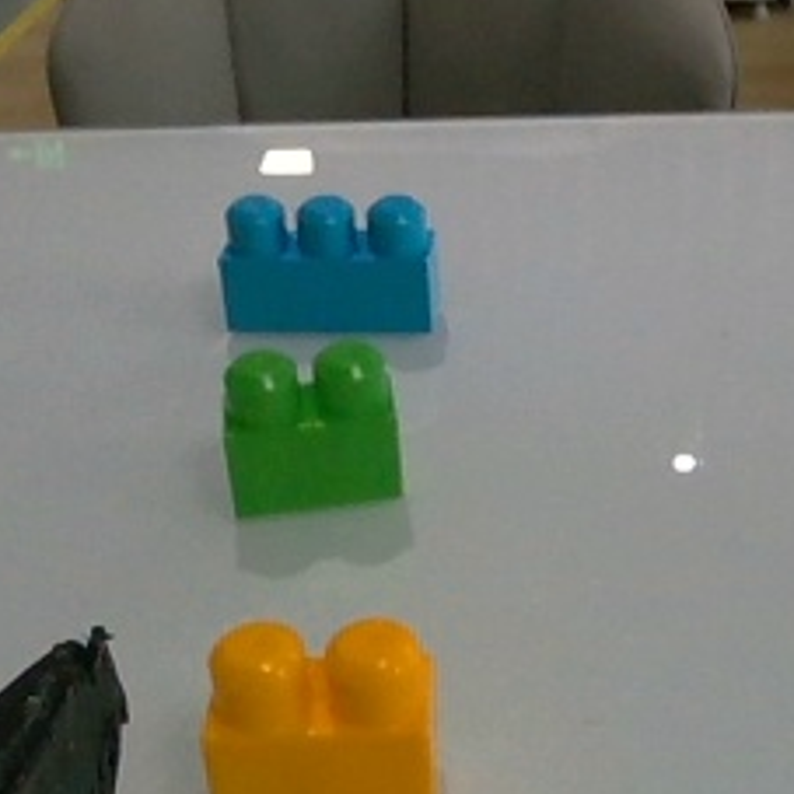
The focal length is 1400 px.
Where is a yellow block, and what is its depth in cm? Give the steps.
Position in the image: (320, 729)
Opposite edges: (203, 729), (434, 722)
Span in pixels = √((434 - 203)² + (729 - 722)²) = 231 px
Physical span ≈ 6.3 cm
Distance = focal length · physical span / span in pixels = 1400 · 6.3 / 231 = 38.2 cm
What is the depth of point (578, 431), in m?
0.576
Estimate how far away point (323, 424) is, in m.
0.513
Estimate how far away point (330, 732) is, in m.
0.378
